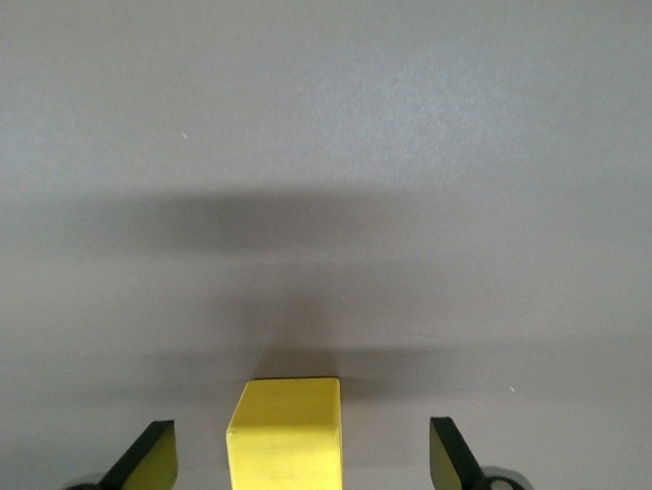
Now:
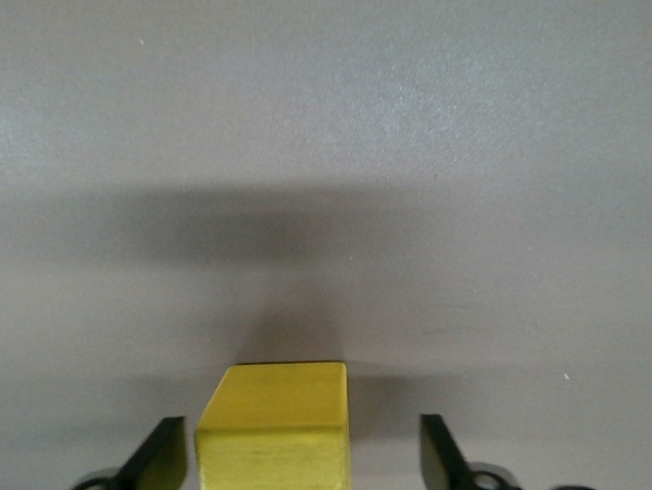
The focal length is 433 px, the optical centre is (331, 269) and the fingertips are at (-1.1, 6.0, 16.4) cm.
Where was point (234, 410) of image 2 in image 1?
[255, 414]
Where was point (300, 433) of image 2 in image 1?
[306, 432]
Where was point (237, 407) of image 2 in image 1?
[257, 413]
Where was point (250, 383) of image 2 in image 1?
[267, 394]
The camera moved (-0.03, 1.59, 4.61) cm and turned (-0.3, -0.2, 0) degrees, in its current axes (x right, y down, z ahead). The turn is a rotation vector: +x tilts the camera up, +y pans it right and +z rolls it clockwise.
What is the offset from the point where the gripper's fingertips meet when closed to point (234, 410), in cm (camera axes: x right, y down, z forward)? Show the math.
In image 1: (255, 414)
Lens distortion: small
With the camera's turn undone = (255, 414) rotated by (0.3, 0.2, 0) degrees = (257, 411)
Parallax in x = 257 - 234 = 23 px
Pixels from centre = 257 - 331 = -74 px
Depth = (focal length × move right - pixels from centre × move ahead) / parallax = (433 × (-0.03) - (-74) × 4.61) / 23 = (-12.99 - (-341.14)) / 23 = 328.15 / 23 = 14.3 cm
Right of the camera = (x - centre x) × depth / focal length = (234 - 331) × 14.3 / 433 = -3.2 cm
Down from the camera = (y - centre y) × depth / focal length = (410 - 269) × 14.3 / 433 = 4.7 cm
Offset = (right, down, depth) - fingertips = (-3.2, 4.7, 14.3) - (-1.1, 6.0, 16.4) = (-2.1, -1.3, -2.1) cm
If I closed now, would that point be between the fingertips? maybe
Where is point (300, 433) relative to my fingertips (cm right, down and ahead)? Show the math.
In image 1: (306, 432)
Lens distortion: small
With the camera's turn undone = (306, 432) rotated by (0.3, 0.2, 0) degrees = (308, 429)
Parallax in x = 308 - 300 = 8 px, too small to triangulate
Depth ≈ 13.5 cm
Right of the camera = (x - centre x) × depth / focal length = (300 - 331) × 13.5 / 433 = -1.0 cm
Down from the camera = (y - centre y) × depth / focal length = (433 - 269) × 13.5 / 433 = 5.1 cm
Offset = (right, down, depth) - fingertips = (-1.0, 5.1, 13.5) - (-1.1, 6.0, 16.4) = (0.1, -0.9, -2.9) cm
If I closed now, would that point be between the fingertips? maybe
